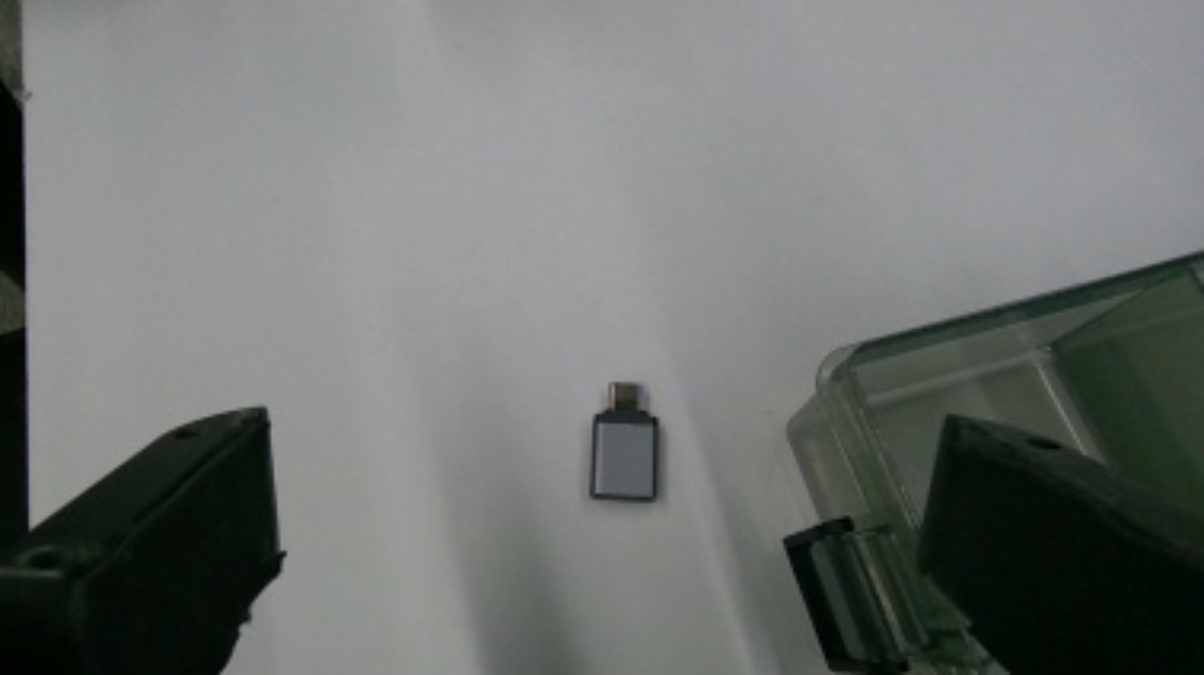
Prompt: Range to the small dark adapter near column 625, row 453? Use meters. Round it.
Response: About 0.15 m from the camera.

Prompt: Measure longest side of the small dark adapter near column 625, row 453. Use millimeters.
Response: Estimated 26 mm.

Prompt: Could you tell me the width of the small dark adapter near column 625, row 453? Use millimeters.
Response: Around 14 mm, I'd say.

